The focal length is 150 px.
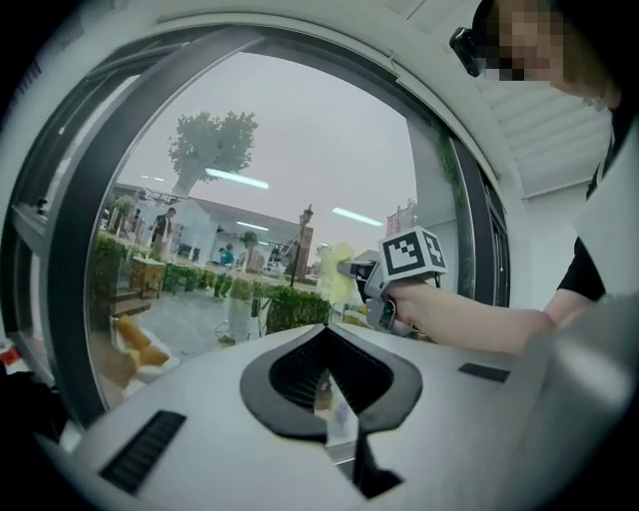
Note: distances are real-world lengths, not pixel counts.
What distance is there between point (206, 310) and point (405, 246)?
0.623 metres

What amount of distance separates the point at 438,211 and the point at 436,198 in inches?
3.86

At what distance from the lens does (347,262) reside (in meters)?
0.284

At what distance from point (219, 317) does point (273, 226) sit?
391mm

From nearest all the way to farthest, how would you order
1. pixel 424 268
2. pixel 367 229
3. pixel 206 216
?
1. pixel 424 268
2. pixel 206 216
3. pixel 367 229

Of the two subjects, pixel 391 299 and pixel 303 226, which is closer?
pixel 391 299

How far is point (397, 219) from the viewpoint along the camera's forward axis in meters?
0.747

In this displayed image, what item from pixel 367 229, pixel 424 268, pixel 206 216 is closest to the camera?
pixel 424 268

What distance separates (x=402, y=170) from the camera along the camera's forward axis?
0.788 meters

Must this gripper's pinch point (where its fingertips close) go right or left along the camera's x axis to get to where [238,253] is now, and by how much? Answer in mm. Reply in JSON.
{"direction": "left", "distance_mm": 306}

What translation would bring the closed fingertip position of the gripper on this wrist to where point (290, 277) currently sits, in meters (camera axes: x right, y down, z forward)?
(-0.126, 0.043, 0.448)

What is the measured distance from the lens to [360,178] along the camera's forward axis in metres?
0.681

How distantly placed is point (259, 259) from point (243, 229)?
0.128 m

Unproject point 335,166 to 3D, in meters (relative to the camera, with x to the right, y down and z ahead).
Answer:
(0.068, -0.399, 0.638)

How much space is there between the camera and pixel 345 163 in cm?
65.6

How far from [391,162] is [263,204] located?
0.756m

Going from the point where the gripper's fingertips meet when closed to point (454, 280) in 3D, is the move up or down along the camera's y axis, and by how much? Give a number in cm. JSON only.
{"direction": "down", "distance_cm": 12.8}

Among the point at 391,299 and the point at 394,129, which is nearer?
the point at 391,299

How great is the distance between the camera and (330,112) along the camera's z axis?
2.037 ft

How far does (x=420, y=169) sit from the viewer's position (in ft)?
2.773

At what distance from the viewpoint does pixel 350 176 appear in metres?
0.663

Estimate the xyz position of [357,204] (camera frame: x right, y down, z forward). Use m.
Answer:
(0.169, -0.224, 0.666)

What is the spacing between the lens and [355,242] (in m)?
0.654

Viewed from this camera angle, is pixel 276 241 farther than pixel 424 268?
Yes

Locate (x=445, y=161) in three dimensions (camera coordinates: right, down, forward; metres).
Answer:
(1.024, -0.754, 0.914)

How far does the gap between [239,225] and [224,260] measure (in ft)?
0.463

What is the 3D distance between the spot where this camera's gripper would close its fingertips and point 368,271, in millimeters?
151
